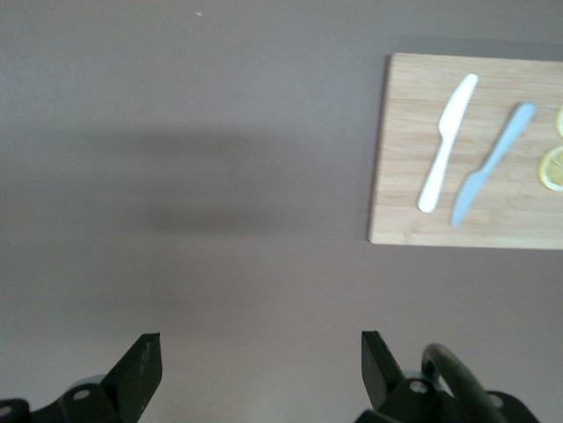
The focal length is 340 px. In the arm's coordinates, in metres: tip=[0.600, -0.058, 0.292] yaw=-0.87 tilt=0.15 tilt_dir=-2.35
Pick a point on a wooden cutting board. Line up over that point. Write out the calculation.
Wooden cutting board: pixel (475, 150)
Where the gripper would land: (269, 200)
Offset right in the image ≈ 0.262 m
Offset up in the image ≈ 0.063 m
Image right, in the arm's axes = (cos(yaw), sin(yaw)) = (cos(-0.87), sin(-0.87)) = (0.645, -0.764)
Image up, in the arm's axes = (-sin(yaw), cos(yaw)) = (0.764, 0.645)
Move = offset right · image right + offset up · image up = 0.262 · (0.645, -0.764) + 0.063 · (0.764, 0.645) = (0.217, -0.160) m
Goal = tip + move = (0.600, -0.058) + (0.217, -0.160) = (0.817, -0.218) m
Distance to move = √(0.217² + (-0.160)²) = 0.270 m
Lined up before the move (within 0.02 m)? 0.270 ≥ 0.02, so no
